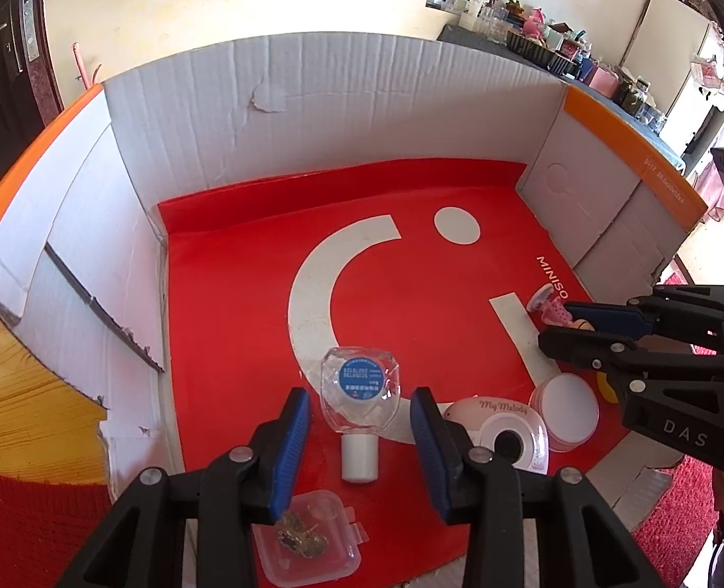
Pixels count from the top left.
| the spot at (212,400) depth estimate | 12.3 centimeters |
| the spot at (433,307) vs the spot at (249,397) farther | The spot at (433,307) |
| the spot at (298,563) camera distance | 7.9 centimeters |
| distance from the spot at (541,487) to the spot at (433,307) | 11.2 centimeters |
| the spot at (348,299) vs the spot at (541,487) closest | The spot at (541,487) |
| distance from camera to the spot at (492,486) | 6.0 centimeters |
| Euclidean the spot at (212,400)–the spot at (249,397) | 1.8 centimeters |
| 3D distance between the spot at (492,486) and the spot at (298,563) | 7.5 centimeters |
